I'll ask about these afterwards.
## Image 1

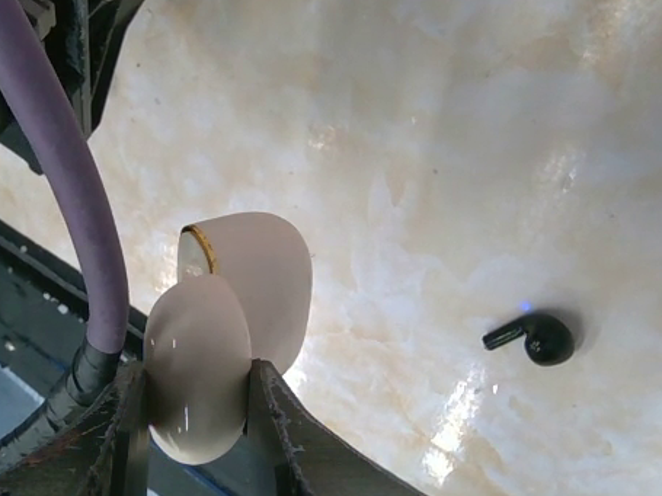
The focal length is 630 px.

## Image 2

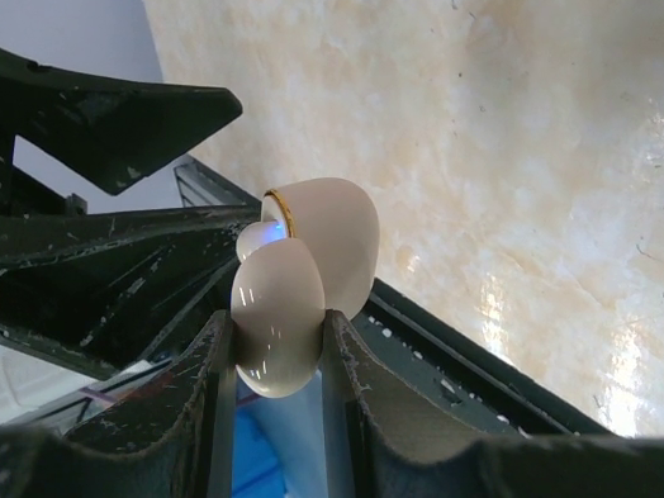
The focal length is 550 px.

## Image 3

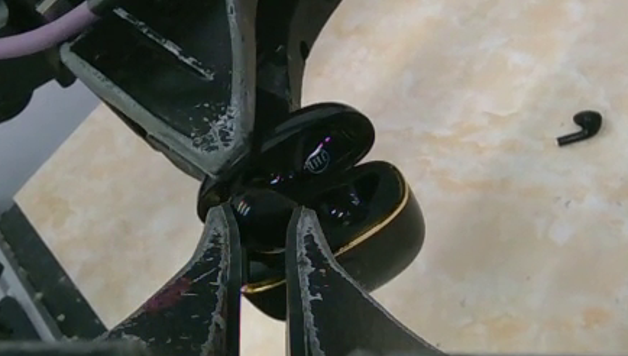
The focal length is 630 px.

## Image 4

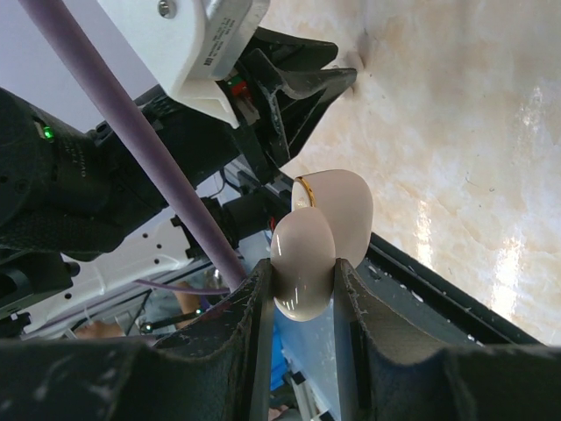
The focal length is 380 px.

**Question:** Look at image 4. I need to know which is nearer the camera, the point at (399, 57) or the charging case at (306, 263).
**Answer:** The charging case at (306, 263).

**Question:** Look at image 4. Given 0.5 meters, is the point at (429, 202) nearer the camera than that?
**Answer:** Yep.

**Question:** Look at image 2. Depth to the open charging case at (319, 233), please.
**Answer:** 0.140 meters.

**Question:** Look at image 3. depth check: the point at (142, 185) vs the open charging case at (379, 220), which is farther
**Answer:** The point at (142, 185).

